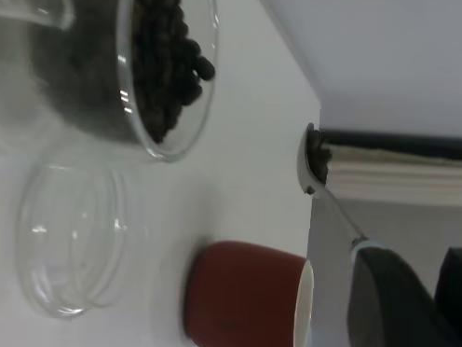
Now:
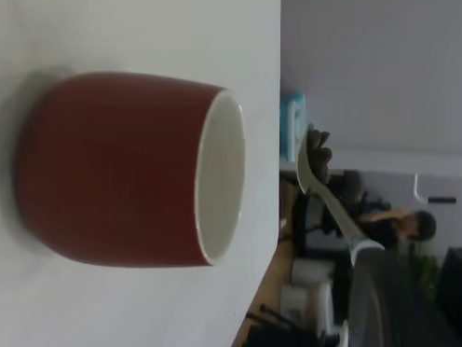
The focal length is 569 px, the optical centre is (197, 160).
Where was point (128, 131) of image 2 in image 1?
[258, 276]
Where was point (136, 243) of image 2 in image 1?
[255, 340]
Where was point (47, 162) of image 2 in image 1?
[207, 288]
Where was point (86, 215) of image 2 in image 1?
[227, 320]
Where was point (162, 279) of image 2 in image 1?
out of view
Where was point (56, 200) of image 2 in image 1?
[209, 310]
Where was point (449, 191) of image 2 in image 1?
out of view
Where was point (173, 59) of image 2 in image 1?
hidden
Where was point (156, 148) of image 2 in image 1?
[275, 285]
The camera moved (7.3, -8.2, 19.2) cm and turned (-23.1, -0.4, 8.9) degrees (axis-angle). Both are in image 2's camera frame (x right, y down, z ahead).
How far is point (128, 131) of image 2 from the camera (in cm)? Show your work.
Match in image 1: (258, 276)
Lens distortion: small
Corrected for the turn = (258, 276) rotated by (23.1, 0.4, -8.9) degrees = (261, 33)
Parallax in x = 261 - 128 = 133 px
Pixels from centre = 261 - 197 = 64 px
Depth = (focal length * move right - pixels from centre * move ahead) / parallax = (569 * 7.3 - 64 * 19.2) / 133 = (4153.7 - 1228.8) / 133 = 2924.9 / 133 = 22.0 cm
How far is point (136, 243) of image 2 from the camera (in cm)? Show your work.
Match in image 1: (255, 340)
Lens distortion: small
Corrected for the turn = (255, 340) rotated by (23.1, 0.4, -8.9) degrees = (265, 95)
Parallax in y = 95 - 243 = -148 px
Pixels from centre = 95 - 160 = -65 px
Depth = (focal length * move down - pixels from centre * move ahead) / parallax = (569 * (-8.2) - (-65) * 19.2) / (-148) = (-4665.8 - (-1248)) / (-148) = -3417.8 / (-148) = 23.1 cm
